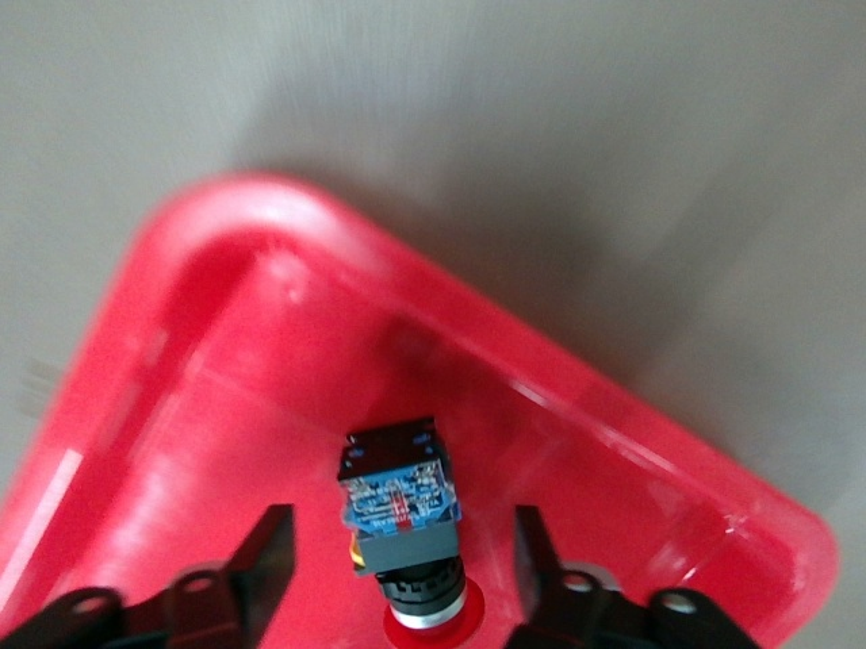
distance camera the red tray near column 271, row 392
(in centimetres)
=> 17.8 centimeters
Please report the left/right offset of the red tray near column 271, row 392 from the gripper. (in centimetres)
=> left 4.6 centimeters
Compute the up-down displacement of the red tray near column 271, row 392 from the gripper's pointing axis in the end effector's frame. (in centimetres)
=> up 4.0 centimeters
